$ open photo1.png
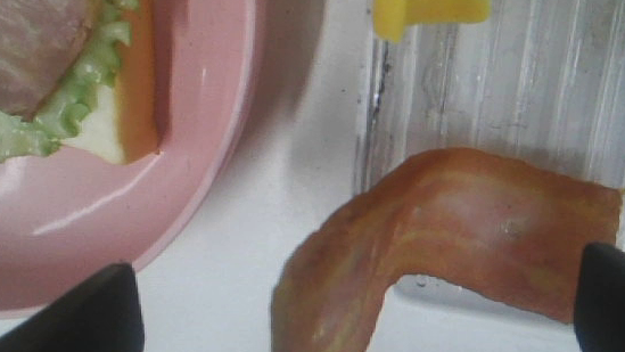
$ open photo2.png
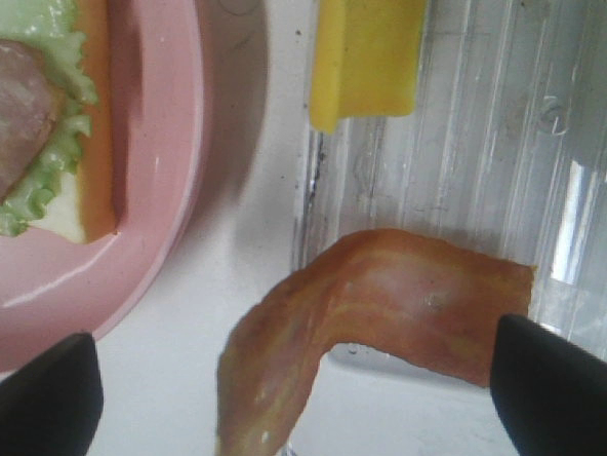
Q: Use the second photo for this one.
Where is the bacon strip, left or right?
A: Right.
